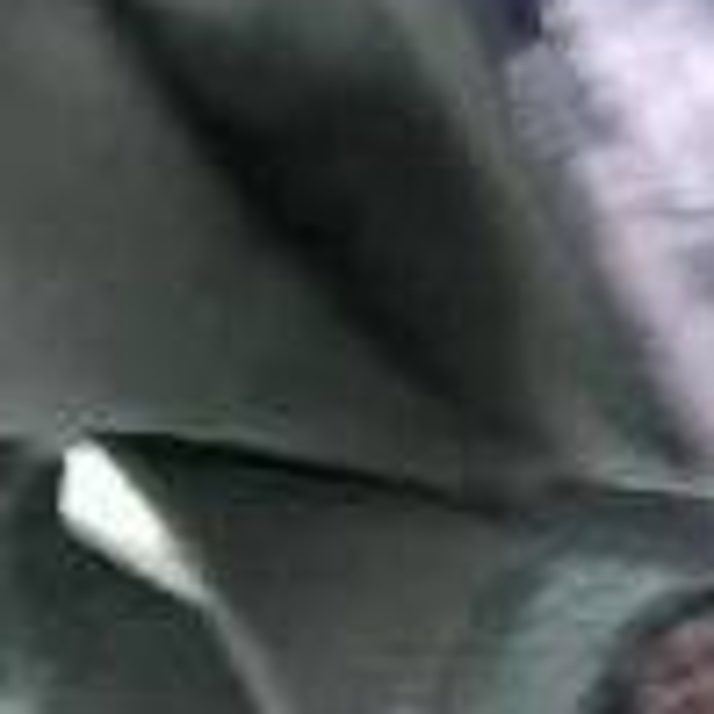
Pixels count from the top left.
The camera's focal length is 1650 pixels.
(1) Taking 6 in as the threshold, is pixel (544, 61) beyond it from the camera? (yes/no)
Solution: Yes
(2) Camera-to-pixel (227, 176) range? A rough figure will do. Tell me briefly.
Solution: The camera is 10 in from pixel (227, 176).
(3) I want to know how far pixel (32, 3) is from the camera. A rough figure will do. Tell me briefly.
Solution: Roughly 9 in.
